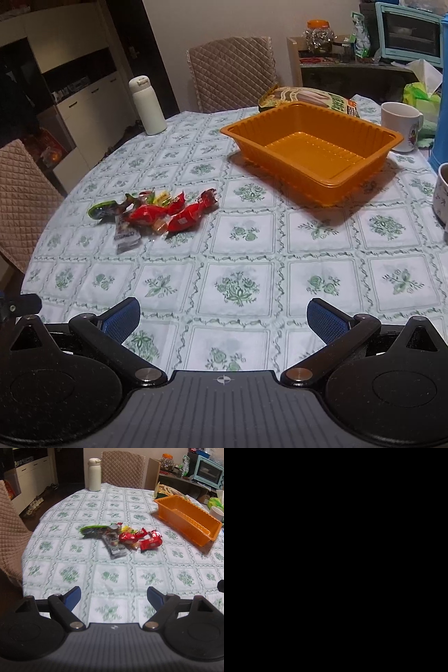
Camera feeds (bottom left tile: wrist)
What's the range from the camera to the white flask at 94,475? Give it in cm. Leave out the unit.

55.1

need distance the round table at 111,568 to the green packet at 94,530
Give it in cm. Leave out the unit.

12.6

Length of the straight line joining point 17,530 and point 80,560? Give it in cm. Leave out the unit.

82.9

If I'm looking through this camera, how far away is point 125,568? Give it in cm. Leave out the unit.

32.0

